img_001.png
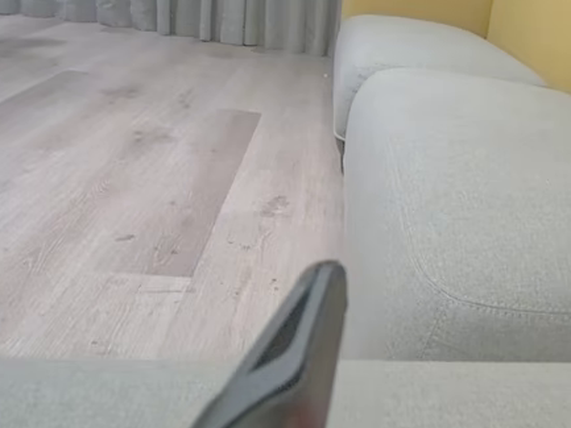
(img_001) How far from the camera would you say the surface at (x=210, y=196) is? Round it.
1.6 m
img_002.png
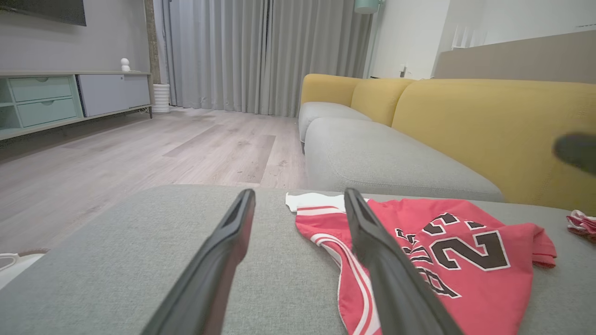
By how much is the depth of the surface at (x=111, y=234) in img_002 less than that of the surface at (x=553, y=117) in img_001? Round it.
0.8 m
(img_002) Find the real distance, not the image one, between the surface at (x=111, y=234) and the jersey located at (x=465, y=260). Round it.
0.5 m
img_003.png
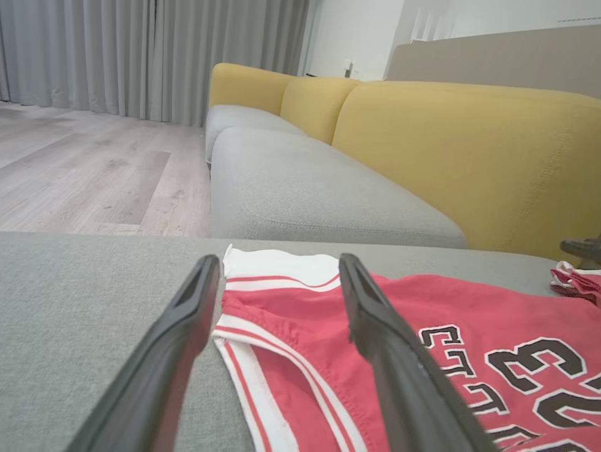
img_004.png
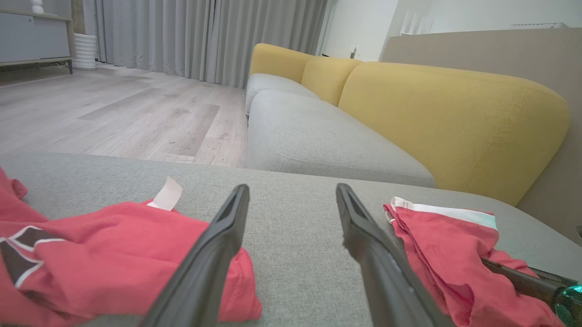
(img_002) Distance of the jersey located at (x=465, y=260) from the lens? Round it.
0.3 m
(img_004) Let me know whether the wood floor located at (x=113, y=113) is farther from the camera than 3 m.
Nope
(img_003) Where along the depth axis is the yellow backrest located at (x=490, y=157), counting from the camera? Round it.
0.8 m
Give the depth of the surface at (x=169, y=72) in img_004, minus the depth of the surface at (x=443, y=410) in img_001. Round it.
2.7 m
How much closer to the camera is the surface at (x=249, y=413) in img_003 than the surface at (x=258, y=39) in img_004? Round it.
2.9 m
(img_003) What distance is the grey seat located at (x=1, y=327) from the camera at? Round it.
0.2 m
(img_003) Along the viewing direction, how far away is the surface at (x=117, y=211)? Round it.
1.2 m
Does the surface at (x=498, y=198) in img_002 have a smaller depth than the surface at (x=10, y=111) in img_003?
Yep
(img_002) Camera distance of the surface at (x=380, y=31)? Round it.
2.8 m
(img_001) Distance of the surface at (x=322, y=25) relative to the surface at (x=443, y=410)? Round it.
3.3 m
